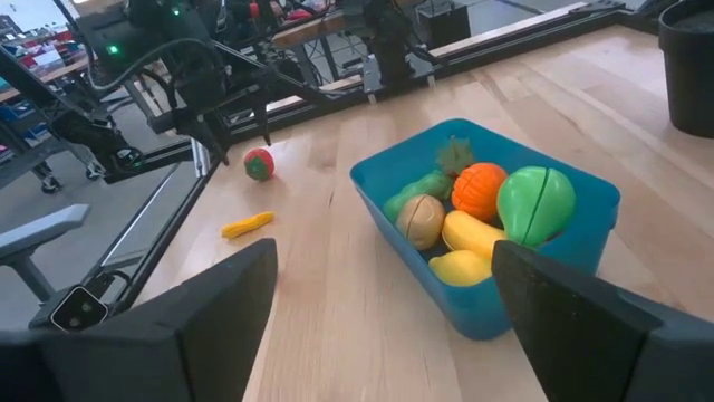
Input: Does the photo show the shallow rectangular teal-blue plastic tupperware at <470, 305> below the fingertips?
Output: Yes.
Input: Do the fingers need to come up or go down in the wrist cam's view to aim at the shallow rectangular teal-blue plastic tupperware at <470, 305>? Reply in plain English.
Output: Going by the hand-eye camera, the hand must shift toward the shallow rectangular teal-blue plastic tupperware at <470, 305> down.
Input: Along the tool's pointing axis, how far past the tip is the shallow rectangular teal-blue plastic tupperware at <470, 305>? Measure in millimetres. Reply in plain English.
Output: Along the tool axis, the shallow rectangular teal-blue plastic tupperware at <470, 305> sits beyond the tool tip by 81 mm.
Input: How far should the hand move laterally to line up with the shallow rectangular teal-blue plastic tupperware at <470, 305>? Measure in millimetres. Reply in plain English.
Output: Centering the tool tip on the shallow rectangular teal-blue plastic tupperware at <470, 305> calls for a sideways translation of 56 mm to the right.
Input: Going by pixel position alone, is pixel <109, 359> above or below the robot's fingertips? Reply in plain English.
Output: In the picture, pixel <109, 359> is below the robot's fingertips.
